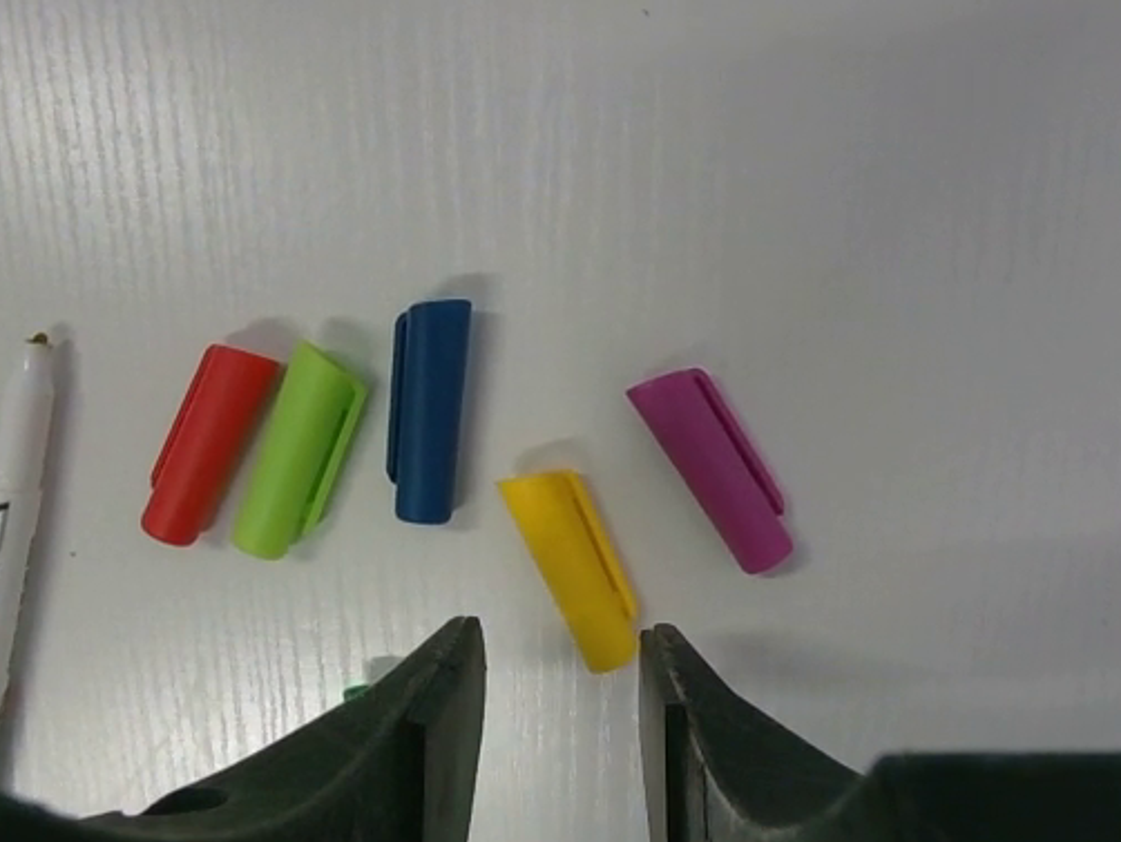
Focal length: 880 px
Please tell me the depth of the yellow cap @ [550, 503] as seen from the camera.
A: 86.3 centimeters
B: 28.8 centimeters
C: 49.9 centimeters
D: 16.7 centimeters
D
Tell me the width of the matching blue cap @ [432, 329] in the real world.
A: 1.3 centimeters
B: 2.6 centimeters
A
In the real world, how long is the matching blue cap @ [432, 329]?
A: 0.4 centimeters
B: 0.8 centimeters
C: 1.9 centimeters
D: 4.1 centimeters
D
For my lab report, what is the width of the yellow cap @ [550, 503]?
1.5 centimeters.
What's the biggest dimension of the yellow cap @ [550, 503]?
A: 4.1 centimeters
B: 1.4 centimeters
C: 2.0 centimeters
D: 2.9 centimeters
A
